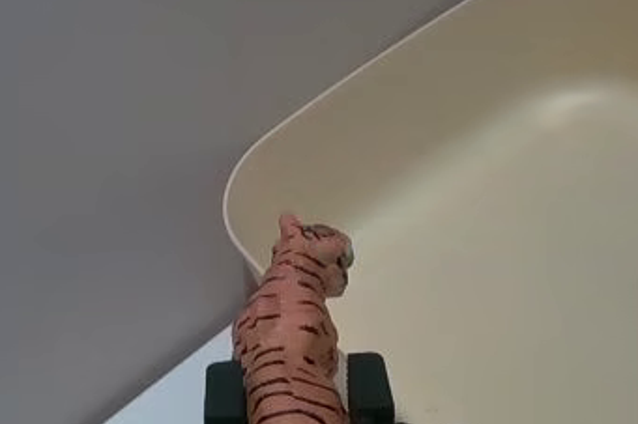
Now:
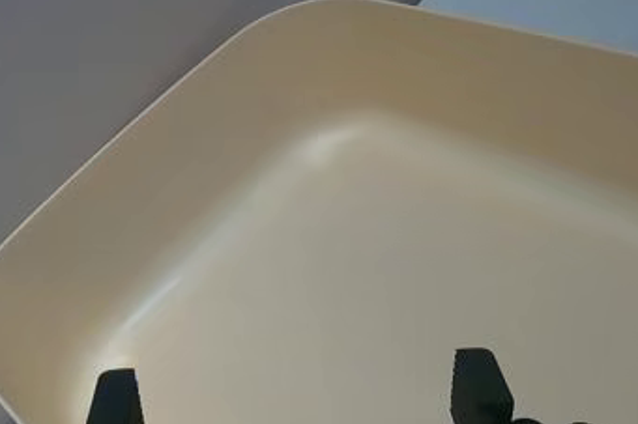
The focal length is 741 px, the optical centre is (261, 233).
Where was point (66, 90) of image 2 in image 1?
[352, 2]
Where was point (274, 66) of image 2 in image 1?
[535, 17]
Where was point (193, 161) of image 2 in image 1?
[442, 96]
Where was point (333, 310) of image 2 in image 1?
[564, 263]
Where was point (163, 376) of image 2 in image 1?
[384, 295]
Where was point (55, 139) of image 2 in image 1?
[331, 47]
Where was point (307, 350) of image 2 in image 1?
[535, 295]
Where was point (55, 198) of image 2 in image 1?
[322, 104]
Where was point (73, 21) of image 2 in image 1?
out of view
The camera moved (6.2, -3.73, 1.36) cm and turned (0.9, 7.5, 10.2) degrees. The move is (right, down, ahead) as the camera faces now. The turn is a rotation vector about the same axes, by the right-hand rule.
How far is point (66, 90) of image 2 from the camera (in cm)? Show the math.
Same point in image 1: (352, 2)
Lens distortion: small
Corrected for the turn = (352, 2) rotated by (-0.9, -7.5, -10.2) degrees = (214, 12)
Parallax in x = 214 - 66 = 148 px
Pixels from centre = 214 - 261 = -47 px
Depth = (focal length * move right - pixels from centre * move ahead) / parallax = (741 * 6.2 - (-47) * 1.36) / 148 = (4594.2 - (-63.92)) / 148 = 4658.12 / 148 = 31.5 cm
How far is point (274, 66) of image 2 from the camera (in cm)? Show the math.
Same point in image 1: (535, 17)
Lens distortion: small
Corrected for the turn = (535, 17) rotated by (-0.9, -7.5, -10.2) degrees = (390, 2)
Parallax in x = 390 - 274 = 116 px
Pixels from centre = 390 - 261 = 129 px
Depth = (focal length * move right - pixels from centre * move ahead) / parallax = (741 * 6.2 - 129 * 1.36) / 116 = (4594.2 - 175.44) / 116 = 4418.76 / 116 = 38.1 cm
